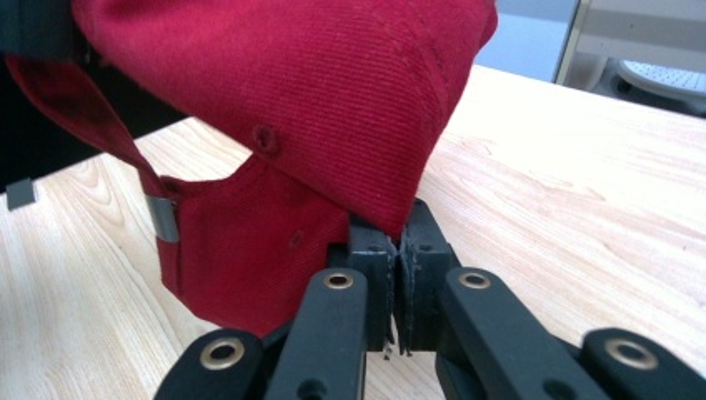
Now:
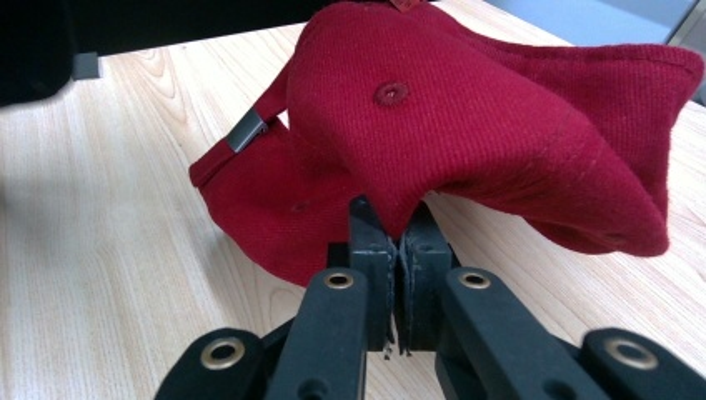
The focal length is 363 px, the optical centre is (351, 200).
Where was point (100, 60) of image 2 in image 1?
[35, 185]
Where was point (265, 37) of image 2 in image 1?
[192, 126]
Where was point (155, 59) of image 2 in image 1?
[89, 170]
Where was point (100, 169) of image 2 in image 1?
[43, 290]
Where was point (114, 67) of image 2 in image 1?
[49, 188]
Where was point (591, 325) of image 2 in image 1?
hidden
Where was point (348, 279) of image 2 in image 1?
on the gripper
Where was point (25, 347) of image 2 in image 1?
out of view
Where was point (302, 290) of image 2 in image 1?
hidden
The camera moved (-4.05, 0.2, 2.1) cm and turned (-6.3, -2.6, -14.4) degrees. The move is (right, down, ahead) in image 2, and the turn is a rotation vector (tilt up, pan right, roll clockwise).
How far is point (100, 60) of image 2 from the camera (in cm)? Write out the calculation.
Match in image 1: (35, 185)
Lens distortion: small
Without the rotation = (35, 185) rotated by (6.3, 2.6, 14.4) degrees = (74, 71)
Shift in x = 74 - 100 = -26 px
Pixels from centre = 74 - 351 = -277 px
Depth = (focal length * move right - pixels from centre * move ahead) / shift = (363 * (-4.05) - (-277) * 2.1) / (-26) = (-1470.15 - (-581.7)) / (-26) = -888.45 / (-26) = 34.2 cm
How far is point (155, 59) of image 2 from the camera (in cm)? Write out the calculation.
Match in image 1: (89, 170)
Lens distortion: small
Without the rotation = (89, 170) rotated by (6.3, 2.6, 14.4) degrees = (127, 69)
Shift in x = 127 - 155 = -28 px
Pixels from centre = 127 - 351 = -224 px
Depth = (focal length * move right - pixels from centre * move ahead) / shift = (363 * (-4.05) - (-224) * 2.1) / (-28) = (-1470.15 - (-470.4)) / (-28) = -999.75 / (-28) = 35.7 cm
